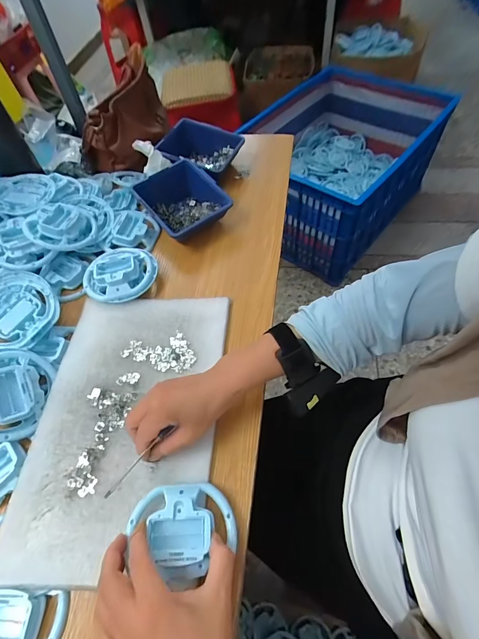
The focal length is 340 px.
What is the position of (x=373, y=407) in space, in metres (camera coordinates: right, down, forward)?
(0.183, 0.120, 0.463)

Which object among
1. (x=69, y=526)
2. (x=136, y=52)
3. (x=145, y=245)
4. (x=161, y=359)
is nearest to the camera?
(x=69, y=526)

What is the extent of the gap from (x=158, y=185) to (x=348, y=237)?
81.4 centimetres

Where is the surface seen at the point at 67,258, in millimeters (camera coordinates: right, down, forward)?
(-277, -99, 545)

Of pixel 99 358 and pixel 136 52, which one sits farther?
pixel 136 52

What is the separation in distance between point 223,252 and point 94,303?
215 mm

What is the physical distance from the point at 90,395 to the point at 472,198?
173.9 cm

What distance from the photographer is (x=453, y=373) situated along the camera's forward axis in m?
0.26

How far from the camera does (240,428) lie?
1.283 ft

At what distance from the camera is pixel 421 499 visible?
0.27 m

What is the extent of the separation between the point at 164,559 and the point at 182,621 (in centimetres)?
5.4

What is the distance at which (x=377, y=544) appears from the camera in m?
0.35

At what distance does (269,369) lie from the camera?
363 mm

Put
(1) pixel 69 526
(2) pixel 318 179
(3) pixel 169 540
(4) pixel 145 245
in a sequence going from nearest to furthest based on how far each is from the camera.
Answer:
(3) pixel 169 540 → (1) pixel 69 526 → (4) pixel 145 245 → (2) pixel 318 179

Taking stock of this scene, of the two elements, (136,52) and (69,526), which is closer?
(69,526)

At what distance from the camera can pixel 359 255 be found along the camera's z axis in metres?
1.44

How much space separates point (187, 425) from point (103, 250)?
349 millimetres

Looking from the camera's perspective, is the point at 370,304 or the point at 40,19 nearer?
the point at 370,304

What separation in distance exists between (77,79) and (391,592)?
9.362 feet

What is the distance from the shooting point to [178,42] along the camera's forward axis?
5.169 ft

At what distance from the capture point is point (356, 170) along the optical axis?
1474 millimetres

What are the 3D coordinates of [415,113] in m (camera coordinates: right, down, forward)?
(0.709, -0.827, 1.365)

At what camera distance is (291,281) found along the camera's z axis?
1371 mm
